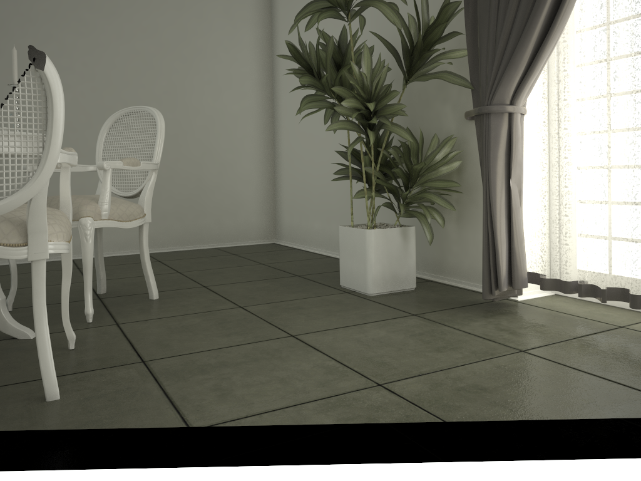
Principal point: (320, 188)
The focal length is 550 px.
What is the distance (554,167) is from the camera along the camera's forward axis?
8.24 feet

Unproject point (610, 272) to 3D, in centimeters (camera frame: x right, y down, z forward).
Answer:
(120, 35, 229)

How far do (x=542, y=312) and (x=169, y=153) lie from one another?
3.48 m

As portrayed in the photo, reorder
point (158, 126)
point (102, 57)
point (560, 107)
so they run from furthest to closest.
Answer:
point (102, 57), point (158, 126), point (560, 107)

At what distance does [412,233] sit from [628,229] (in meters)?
1.10

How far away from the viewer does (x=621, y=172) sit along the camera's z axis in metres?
2.27

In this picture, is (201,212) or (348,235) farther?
(201,212)

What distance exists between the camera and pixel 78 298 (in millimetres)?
3021

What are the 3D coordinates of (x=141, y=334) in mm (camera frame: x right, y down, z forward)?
(-742, 606, 2296)

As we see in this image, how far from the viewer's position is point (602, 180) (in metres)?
2.31

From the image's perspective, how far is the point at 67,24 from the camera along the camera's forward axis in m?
4.52

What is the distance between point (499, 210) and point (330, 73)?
115cm

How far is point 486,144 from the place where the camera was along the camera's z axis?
250 centimetres

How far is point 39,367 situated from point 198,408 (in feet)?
2.38

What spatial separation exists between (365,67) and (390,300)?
119cm

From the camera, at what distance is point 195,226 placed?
505 centimetres

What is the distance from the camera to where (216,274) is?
146 inches

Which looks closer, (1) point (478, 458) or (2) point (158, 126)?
(1) point (478, 458)

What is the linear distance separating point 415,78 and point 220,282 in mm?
1688

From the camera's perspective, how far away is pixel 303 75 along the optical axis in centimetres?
286

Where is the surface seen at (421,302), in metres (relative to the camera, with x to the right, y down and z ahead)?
(0.51, 0.57, 2.77)

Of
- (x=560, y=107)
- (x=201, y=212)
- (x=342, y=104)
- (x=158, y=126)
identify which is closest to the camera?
(x=560, y=107)

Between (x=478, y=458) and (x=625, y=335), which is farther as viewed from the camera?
(x=625, y=335)
